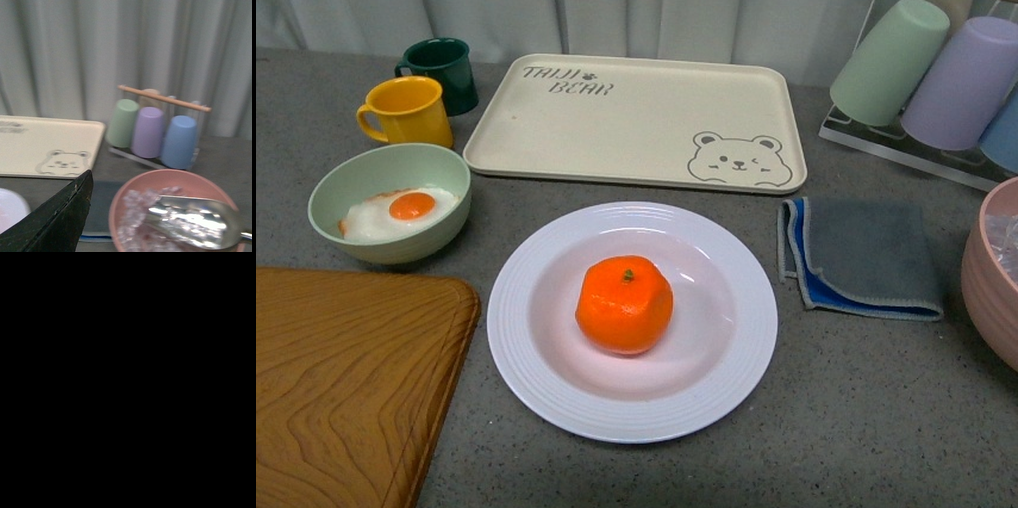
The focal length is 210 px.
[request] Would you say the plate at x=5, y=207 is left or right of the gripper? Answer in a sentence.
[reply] With the gripper as reference, the plate at x=5, y=207 sits to the left.
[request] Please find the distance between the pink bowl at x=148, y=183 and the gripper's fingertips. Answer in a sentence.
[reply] From the end effector fingertips to the pink bowl at x=148, y=183 it is 303 mm.
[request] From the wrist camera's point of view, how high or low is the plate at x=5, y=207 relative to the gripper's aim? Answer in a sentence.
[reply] The TCP, moving up or down in the tool frame to center on the plate at x=5, y=207, needs to go 250 mm down.
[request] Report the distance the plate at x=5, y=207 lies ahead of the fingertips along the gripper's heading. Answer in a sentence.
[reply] In the pointing direction, the distance still to close between the jaws and the plate at x=5, y=207 is 182 mm.
